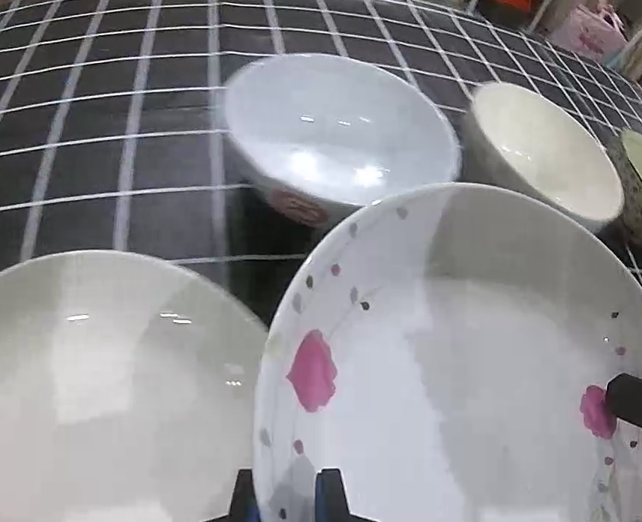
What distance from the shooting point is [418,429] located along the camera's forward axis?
15.0cm

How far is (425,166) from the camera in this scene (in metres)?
0.224

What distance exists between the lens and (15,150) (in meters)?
0.245

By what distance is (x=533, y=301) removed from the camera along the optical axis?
0.177 m

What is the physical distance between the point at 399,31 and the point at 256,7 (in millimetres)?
138

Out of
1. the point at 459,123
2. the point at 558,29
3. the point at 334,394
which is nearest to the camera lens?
the point at 334,394

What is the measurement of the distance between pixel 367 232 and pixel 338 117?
0.118 m

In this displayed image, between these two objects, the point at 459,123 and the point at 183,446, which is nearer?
the point at 183,446

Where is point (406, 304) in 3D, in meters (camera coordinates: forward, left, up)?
(0.163, -0.031, -0.015)

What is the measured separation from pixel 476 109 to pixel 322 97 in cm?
8.7

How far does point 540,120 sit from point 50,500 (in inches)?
13.76

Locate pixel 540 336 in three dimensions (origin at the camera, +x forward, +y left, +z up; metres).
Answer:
(0.174, -0.091, -0.027)

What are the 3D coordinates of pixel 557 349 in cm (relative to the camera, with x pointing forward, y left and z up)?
(17.3, -10.0, -3.3)

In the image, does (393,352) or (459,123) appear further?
(459,123)

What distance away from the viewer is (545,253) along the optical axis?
17.1cm

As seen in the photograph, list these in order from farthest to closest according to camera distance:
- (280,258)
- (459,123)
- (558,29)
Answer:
(558,29) → (459,123) → (280,258)

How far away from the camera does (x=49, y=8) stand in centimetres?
34.6

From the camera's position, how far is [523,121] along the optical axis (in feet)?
0.903

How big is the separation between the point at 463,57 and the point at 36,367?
44.7 cm

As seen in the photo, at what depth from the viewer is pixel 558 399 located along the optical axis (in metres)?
0.167

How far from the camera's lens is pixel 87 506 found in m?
0.148

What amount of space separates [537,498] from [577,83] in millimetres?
526

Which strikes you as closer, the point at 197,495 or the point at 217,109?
the point at 197,495
